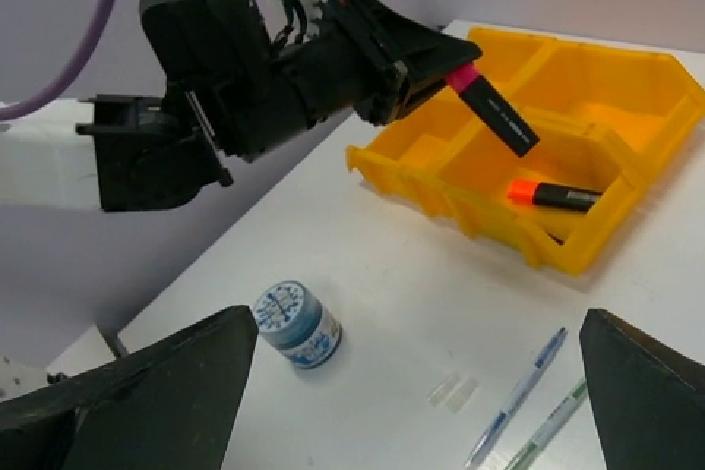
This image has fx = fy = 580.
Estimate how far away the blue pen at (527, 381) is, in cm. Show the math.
Real span: about 14.4 cm
Edge pixels: (468, 469), (564, 328)
Span in the image = sqrt((564 - 468)^2 + (469 - 328)^2) = 171 px
Depth = focal length * real span / span in the image = 580 * 14.4 / 171 = 48.8 cm
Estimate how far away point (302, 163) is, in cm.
84.7
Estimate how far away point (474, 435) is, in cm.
47.5
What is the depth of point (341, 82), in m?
0.41
